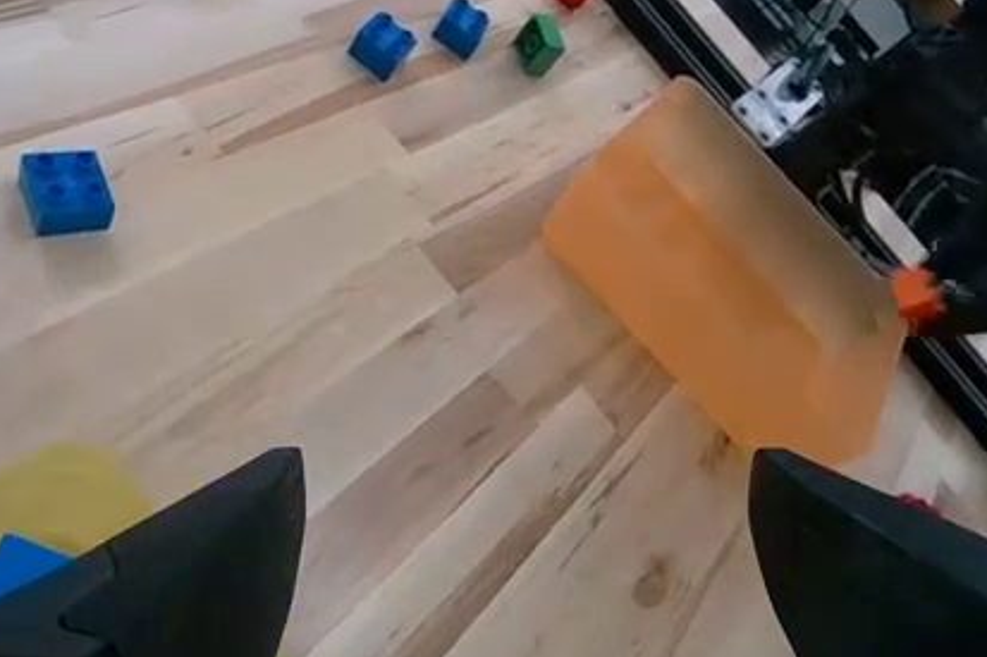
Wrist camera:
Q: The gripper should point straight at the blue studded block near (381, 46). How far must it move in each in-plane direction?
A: 6.5 cm left, 7.1 cm up
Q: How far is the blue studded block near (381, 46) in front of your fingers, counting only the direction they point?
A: 43.8 cm
